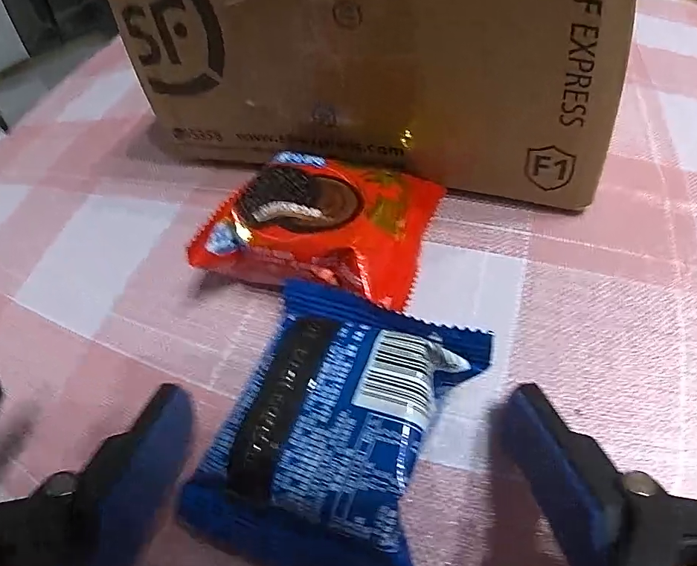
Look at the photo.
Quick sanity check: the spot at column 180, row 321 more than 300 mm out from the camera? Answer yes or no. no
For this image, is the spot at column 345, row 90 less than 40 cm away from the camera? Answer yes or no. yes
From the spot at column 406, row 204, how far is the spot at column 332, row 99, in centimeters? about 5.1 cm
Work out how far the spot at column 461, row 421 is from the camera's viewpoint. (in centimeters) about 14.3 cm
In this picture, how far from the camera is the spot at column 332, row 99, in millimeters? about 169 mm
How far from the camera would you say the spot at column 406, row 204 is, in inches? about 6.9 in
